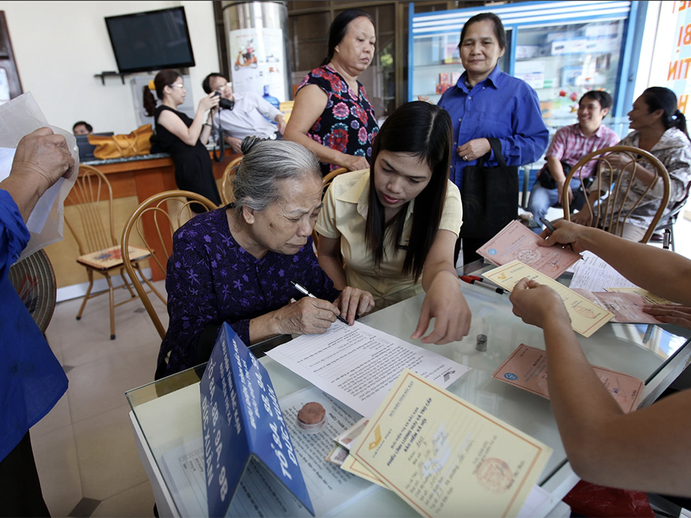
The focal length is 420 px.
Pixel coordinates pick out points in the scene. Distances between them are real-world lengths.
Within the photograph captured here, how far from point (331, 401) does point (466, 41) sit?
187 cm

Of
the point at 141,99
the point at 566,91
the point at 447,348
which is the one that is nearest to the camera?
the point at 447,348

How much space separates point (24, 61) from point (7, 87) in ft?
1.32

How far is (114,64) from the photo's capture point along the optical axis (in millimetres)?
5673

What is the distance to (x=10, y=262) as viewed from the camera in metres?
0.70

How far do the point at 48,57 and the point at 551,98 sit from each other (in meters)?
6.27

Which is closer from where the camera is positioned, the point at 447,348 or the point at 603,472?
the point at 603,472

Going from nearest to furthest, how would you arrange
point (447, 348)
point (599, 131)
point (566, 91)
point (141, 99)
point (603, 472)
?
point (603, 472)
point (447, 348)
point (599, 131)
point (566, 91)
point (141, 99)

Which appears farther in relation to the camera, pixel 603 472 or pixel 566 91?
pixel 566 91

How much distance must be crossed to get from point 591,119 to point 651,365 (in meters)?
3.08

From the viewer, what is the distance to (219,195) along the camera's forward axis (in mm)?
3440

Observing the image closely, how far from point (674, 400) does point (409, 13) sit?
16.7 ft

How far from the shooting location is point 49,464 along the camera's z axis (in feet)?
5.18

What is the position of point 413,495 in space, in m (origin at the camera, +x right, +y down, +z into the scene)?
(0.08, 0.29, 0.51)

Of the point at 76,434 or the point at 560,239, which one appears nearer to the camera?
the point at 560,239

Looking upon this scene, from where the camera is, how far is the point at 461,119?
1998 millimetres

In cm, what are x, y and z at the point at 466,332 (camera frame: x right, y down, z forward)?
(26, 16, 89)

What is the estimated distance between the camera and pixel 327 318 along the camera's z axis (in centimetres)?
94

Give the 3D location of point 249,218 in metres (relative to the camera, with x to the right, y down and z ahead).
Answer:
(-0.25, -0.10, 1.05)

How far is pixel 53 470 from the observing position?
5.09 ft

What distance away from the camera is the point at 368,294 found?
42.5 inches

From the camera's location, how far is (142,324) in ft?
8.88

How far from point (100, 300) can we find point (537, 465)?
3333 mm
